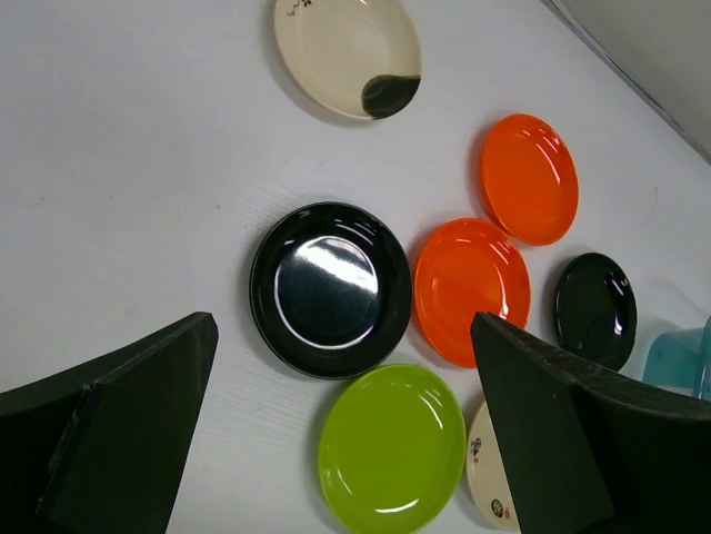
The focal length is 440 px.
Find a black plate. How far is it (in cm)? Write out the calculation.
Pixel: (329, 280)
Opposite edges: (331, 203), (331, 378)
Span in the image = 378 − 203 = 175 px
Actual span ≈ 14.8 cm
Distance from the camera = focal length × actual span ÷ span in the image = 440 × 14.8 ÷ 175 = 37.2 cm
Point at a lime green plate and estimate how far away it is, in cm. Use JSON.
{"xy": [393, 438], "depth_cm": 39.1}
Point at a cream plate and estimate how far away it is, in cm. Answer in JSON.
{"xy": [351, 52], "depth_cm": 40.8}
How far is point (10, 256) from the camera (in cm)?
28.3
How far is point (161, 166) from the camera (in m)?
0.328
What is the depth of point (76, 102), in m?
0.307
